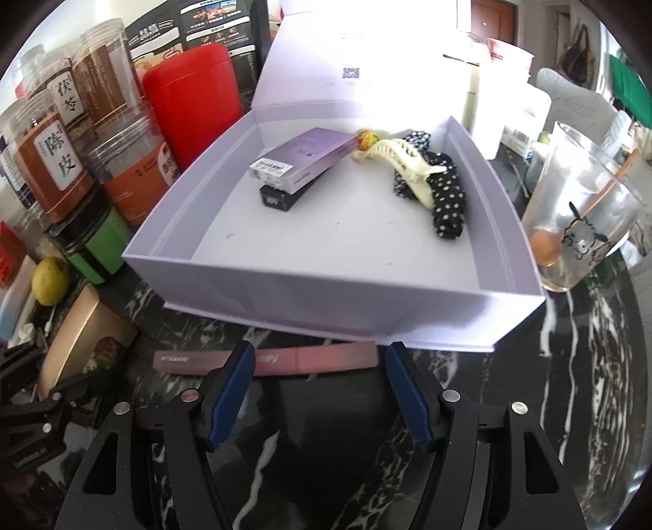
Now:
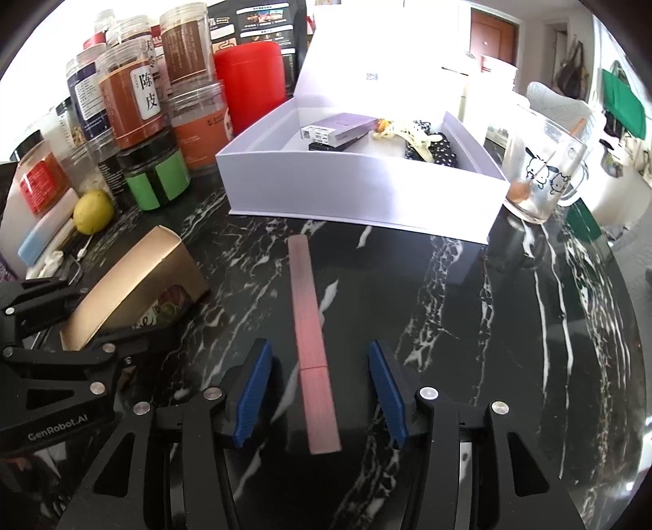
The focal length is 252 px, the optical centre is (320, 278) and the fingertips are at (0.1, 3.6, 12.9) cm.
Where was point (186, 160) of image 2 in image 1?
[125, 218]
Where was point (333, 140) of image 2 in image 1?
[288, 183]
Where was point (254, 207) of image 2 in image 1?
[187, 305]
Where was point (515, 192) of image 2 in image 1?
[540, 249]
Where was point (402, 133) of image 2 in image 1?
[390, 159]
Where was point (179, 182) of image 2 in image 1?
[118, 253]
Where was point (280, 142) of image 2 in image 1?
[226, 187]
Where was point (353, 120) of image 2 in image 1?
[322, 145]
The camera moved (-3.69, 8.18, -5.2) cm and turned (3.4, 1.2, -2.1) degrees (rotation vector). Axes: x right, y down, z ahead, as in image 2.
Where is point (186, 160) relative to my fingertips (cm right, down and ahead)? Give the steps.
In image 1: (125, 218)
Lens distortion: too large to triangulate
Depth ~ 23.9 cm
Right of the camera ~ -15.6 cm
Down from the camera ~ -13.7 cm
Offset = (right, down, depth) - fingertips = (-15.6, -13.7, 23.9) - (0.1, 3.6, 12.9) = (-15.7, -17.3, 11.0) cm
If I closed now, would that point be between the fingertips? no
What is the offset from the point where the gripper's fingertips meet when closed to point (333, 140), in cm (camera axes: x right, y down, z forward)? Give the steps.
In image 1: (288, 183)
Lens distortion: too large to triangulate
Depth ~ 22.7 cm
Right of the camera ~ 1.3 cm
Down from the camera ~ -14.0 cm
Offset = (right, down, depth) - fingertips = (1.3, -14.0, 22.7) - (0.1, 3.6, 12.9) = (1.2, -17.6, 9.8) cm
If I closed now, would that point be between the fingertips? no
